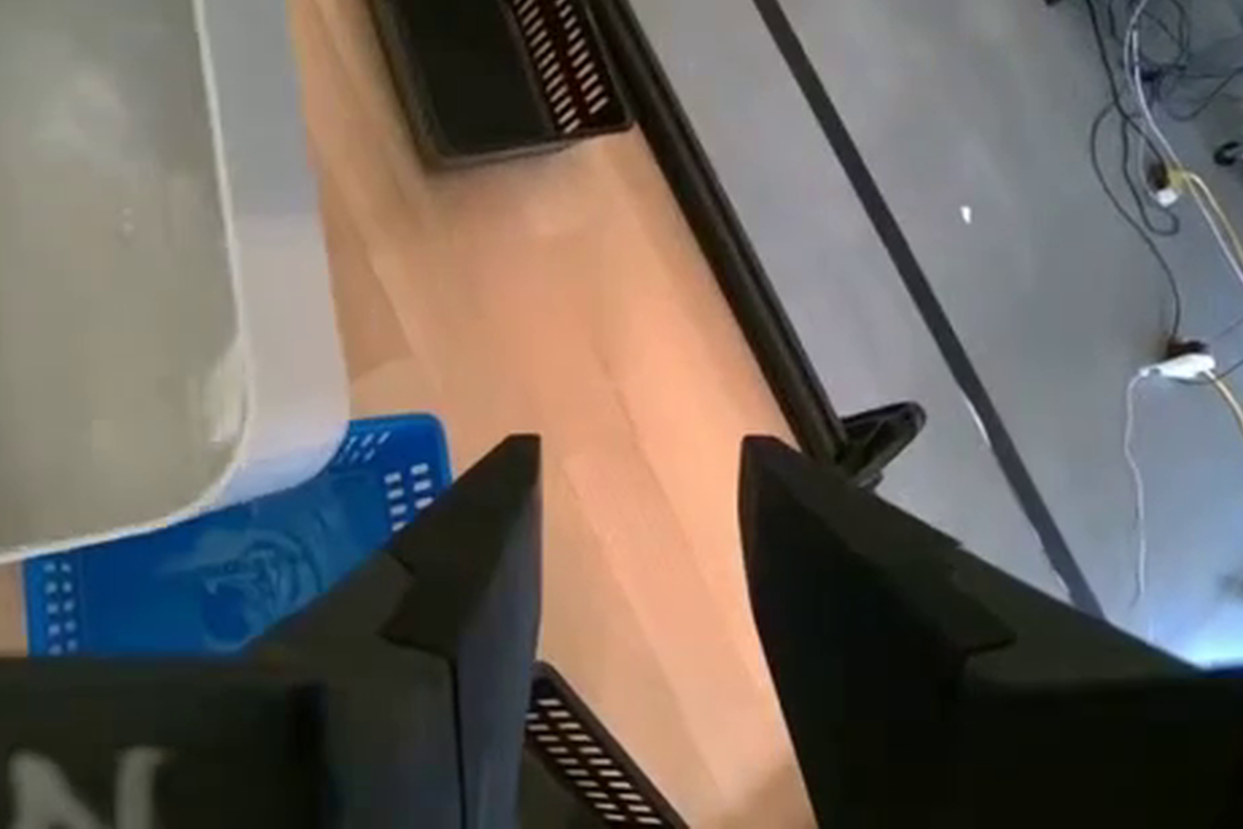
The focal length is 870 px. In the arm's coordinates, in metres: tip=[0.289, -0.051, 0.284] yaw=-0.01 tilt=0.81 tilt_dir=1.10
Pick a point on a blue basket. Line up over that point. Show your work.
Blue basket: at (235, 566)
Where the gripper would land: (272, 606)
Offset right in the image ≈ -0.018 m
Offset up in the image ≈ 0.015 m
Image right, in the arm's axes = (cos(yaw), sin(yaw)) = (cos(-0.01), sin(-0.01)) = (1.000, -0.010)
Image up, in the arm's axes = (-sin(yaw), cos(yaw)) = (0.010, 1.000)
Move = offset right × image right + offset up × image up = -0.018 × (1.000, -0.010) + 0.015 × (0.010, 1.000) = (-0.018, 0.015) m
Goal = tip + move = (0.289, -0.051) + (-0.018, 0.015) = (0.271, -0.036) m
Distance to move = √((-0.018)² + 0.015²) = 0.023 m
Lined up before moving (within 0.02 m)? 0.023 ≥ 0.02, so no
